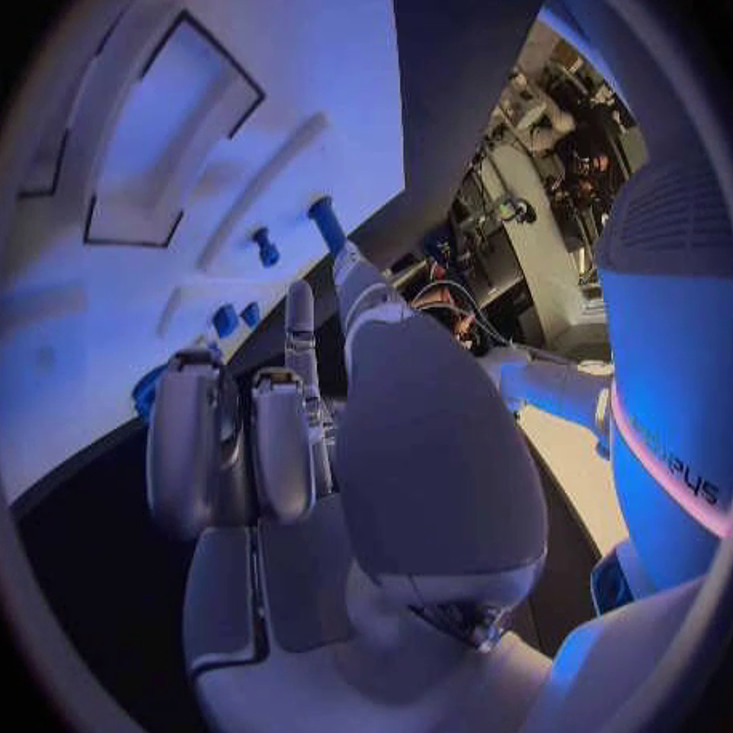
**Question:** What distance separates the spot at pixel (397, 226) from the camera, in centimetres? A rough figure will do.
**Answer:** about 35 centimetres

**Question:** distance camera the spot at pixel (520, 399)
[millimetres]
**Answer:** about 410 millimetres

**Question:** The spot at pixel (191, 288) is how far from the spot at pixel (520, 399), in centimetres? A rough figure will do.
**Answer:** about 57 centimetres

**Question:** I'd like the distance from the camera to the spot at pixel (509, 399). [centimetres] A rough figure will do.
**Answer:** about 43 centimetres

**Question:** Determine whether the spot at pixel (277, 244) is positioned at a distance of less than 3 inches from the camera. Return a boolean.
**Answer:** false

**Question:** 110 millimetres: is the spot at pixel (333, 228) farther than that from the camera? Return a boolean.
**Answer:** true

